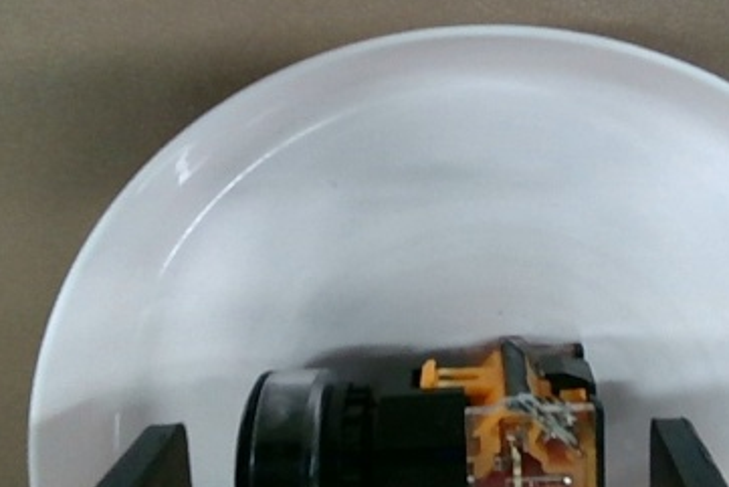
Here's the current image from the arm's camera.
To line the gripper up with the pale round plate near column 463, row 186, it needs to move 0.9cm right.
The end-effector-frame vertical offset from the gripper line to the pale round plate comes out to 5.3cm up.
